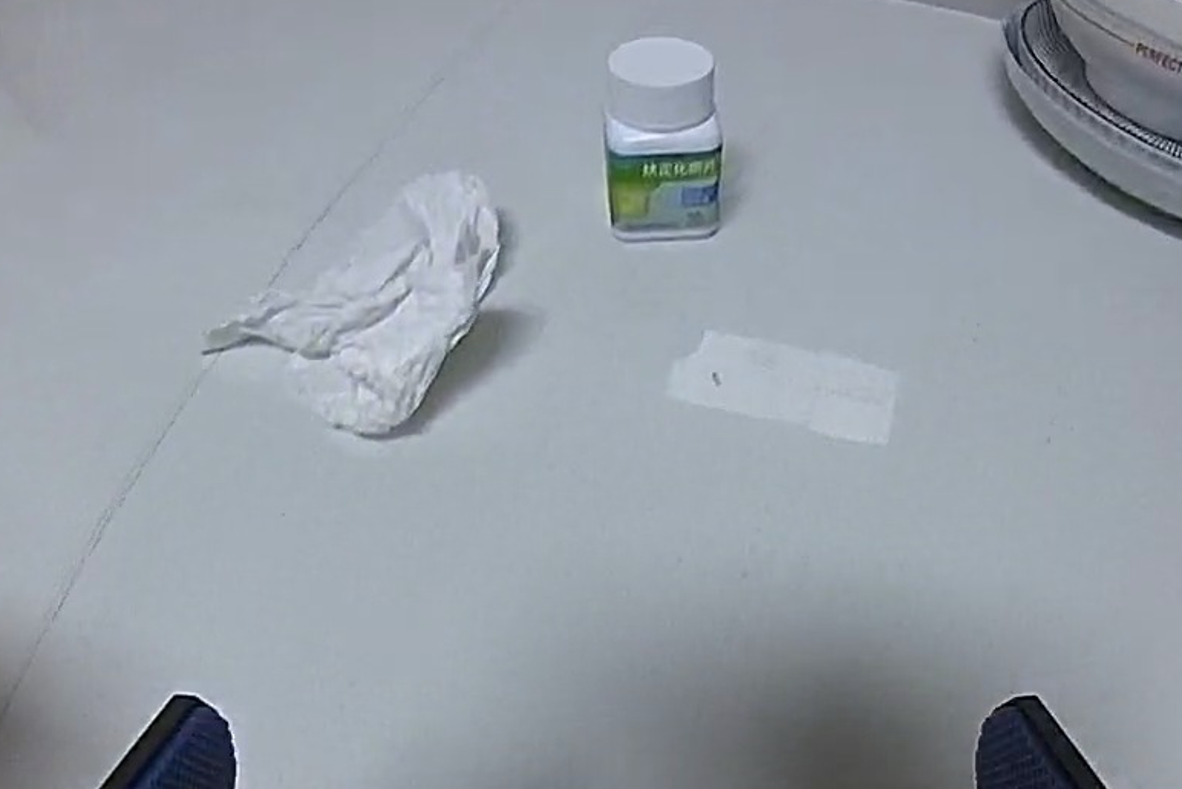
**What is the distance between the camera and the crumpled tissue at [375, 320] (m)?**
0.298 metres.

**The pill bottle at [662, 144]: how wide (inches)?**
1.6 inches.

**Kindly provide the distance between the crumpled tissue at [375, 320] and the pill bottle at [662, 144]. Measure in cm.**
11.2 centimetres.

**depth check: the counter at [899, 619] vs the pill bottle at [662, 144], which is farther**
The pill bottle.

